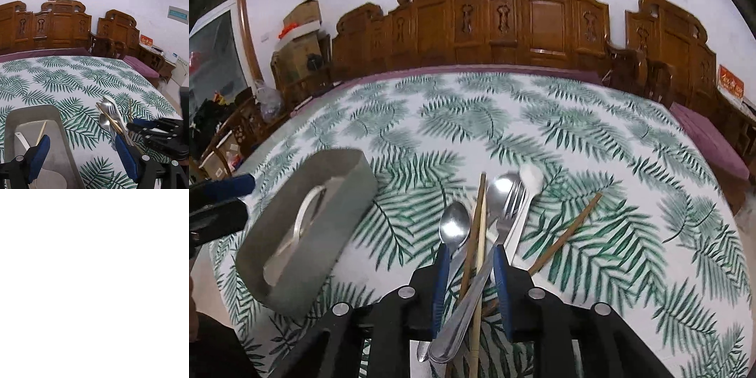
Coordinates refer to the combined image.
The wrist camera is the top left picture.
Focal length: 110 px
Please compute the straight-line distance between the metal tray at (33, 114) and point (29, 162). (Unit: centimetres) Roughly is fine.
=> 19 centimetres.
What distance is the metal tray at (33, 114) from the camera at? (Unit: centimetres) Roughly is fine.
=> 23 centimetres.
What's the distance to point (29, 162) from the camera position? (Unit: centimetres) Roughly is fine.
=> 6 centimetres.
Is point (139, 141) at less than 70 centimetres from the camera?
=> Yes.
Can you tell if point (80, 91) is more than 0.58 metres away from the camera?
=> No.
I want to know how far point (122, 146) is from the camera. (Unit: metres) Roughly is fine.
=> 0.10 metres.
